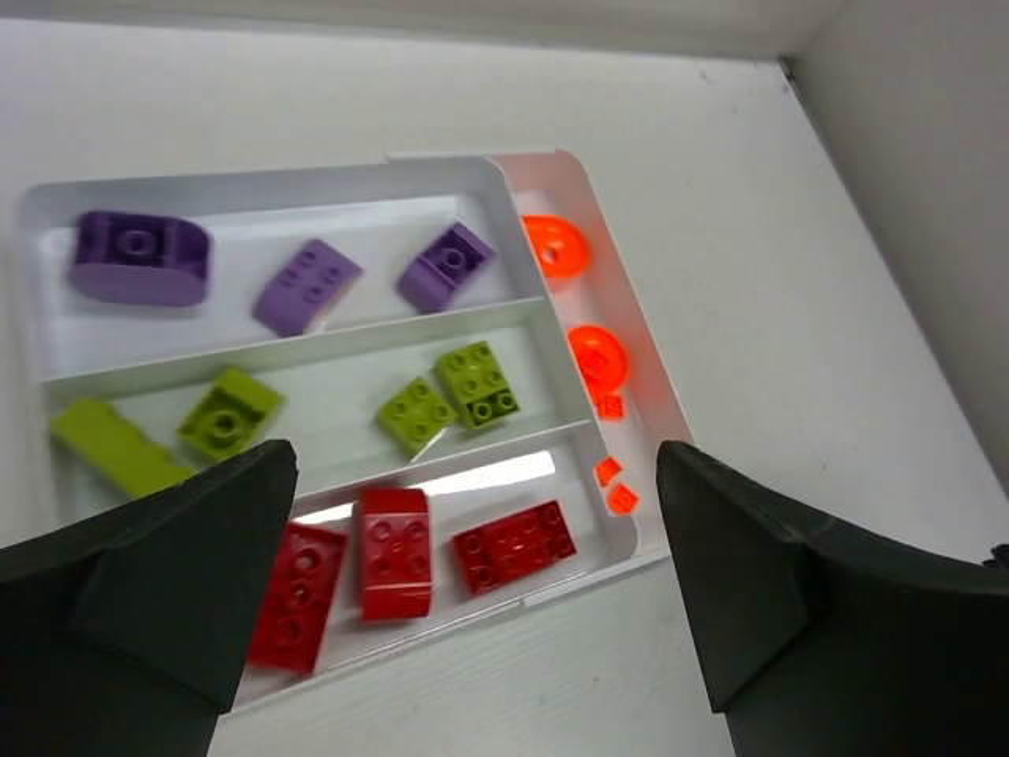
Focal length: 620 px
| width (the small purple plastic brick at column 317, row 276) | 3.3cm |
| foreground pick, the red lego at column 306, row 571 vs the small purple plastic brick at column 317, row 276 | the red lego |
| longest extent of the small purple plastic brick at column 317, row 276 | 5.6cm |
